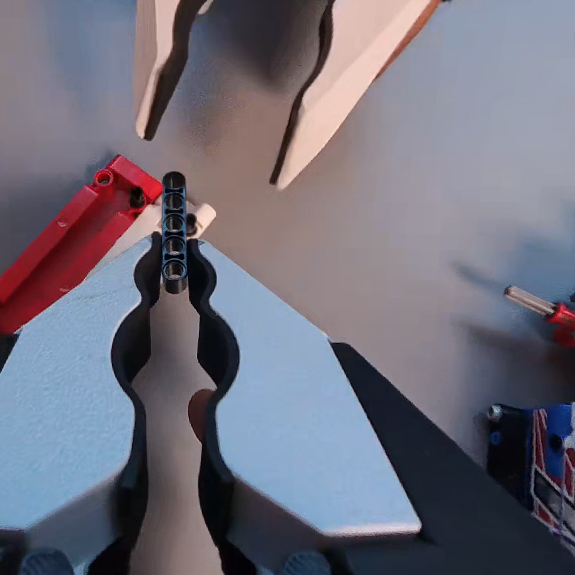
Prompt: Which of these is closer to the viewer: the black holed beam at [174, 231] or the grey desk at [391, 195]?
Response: The black holed beam

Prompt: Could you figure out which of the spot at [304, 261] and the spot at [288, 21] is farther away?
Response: The spot at [288, 21]

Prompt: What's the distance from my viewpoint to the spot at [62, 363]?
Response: Around 0.082 meters

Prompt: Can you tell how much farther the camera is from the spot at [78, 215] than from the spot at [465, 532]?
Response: Around 0.102 meters

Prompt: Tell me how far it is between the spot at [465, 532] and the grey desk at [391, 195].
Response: Around 0.157 meters

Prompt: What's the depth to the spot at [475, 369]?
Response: Around 0.194 meters

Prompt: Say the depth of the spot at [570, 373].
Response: Around 0.201 meters

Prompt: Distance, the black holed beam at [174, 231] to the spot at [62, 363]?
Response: Around 0.066 meters

